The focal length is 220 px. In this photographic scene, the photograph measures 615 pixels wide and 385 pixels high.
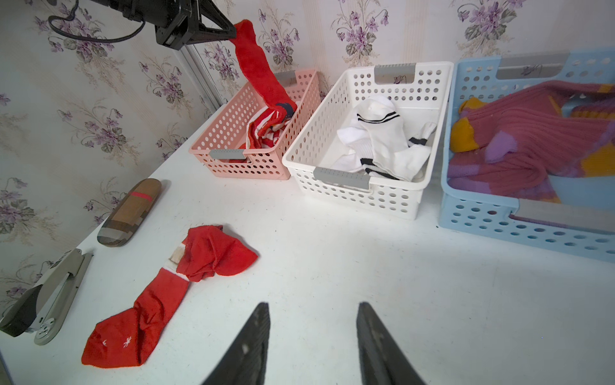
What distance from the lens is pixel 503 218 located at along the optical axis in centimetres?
22.9

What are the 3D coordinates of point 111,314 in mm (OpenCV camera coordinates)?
(-321, 186, 348)

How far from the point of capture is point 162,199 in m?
0.506

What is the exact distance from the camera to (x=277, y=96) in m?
0.423

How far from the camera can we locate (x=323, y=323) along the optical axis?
260 mm

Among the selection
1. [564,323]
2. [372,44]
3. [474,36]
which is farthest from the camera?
[372,44]

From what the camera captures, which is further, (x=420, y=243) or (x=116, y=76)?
(x=116, y=76)

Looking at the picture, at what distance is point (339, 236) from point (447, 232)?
0.474 feet

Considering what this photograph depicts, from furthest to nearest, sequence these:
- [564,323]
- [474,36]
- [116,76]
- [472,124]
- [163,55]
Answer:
[163,55], [116,76], [474,36], [472,124], [564,323]

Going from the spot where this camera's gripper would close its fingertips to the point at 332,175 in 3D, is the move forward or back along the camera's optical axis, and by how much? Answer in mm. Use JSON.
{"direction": "forward", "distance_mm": 193}

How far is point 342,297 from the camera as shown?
273 millimetres

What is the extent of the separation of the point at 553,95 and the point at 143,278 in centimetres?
71.5

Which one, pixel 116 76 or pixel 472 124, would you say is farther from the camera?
pixel 116 76

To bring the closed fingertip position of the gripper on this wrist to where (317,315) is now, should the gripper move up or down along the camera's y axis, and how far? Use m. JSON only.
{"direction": "down", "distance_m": 0.093}

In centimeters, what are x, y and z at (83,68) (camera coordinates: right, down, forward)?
(-52.8, -26.6, 50.2)

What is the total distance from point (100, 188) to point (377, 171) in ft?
2.253

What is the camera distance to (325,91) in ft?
1.951

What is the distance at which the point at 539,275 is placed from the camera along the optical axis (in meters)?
0.234

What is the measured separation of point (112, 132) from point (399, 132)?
0.698 m

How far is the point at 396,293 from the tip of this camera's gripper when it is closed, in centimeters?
20.5

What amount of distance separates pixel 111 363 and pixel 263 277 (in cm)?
22.5

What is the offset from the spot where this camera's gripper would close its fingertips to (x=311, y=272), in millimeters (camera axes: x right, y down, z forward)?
(2, 56, 208)

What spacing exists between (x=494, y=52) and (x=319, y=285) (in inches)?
20.04

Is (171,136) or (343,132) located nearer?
(343,132)

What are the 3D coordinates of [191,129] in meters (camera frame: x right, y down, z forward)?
(-0.408, -0.200, 0.745)

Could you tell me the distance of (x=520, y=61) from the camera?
34.4 centimetres

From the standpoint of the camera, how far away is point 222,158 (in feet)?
1.344
